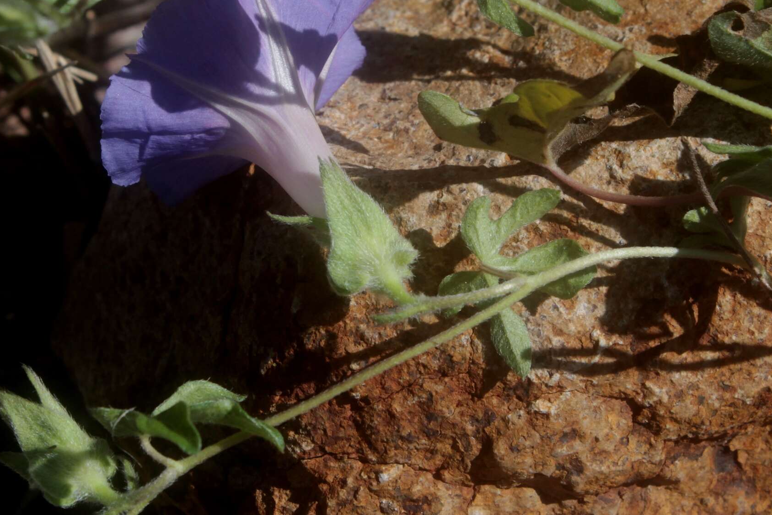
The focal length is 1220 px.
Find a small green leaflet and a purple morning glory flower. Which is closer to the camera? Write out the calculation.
Small green leaflet: at (187, 415), depth ≈ 11.9 cm
Purple morning glory flower: at (235, 81), depth ≈ 14.0 cm
Depths: 11.9 < 14.0
Answer: small green leaflet
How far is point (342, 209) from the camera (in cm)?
12.4
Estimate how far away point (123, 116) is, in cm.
13.9
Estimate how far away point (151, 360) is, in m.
0.157
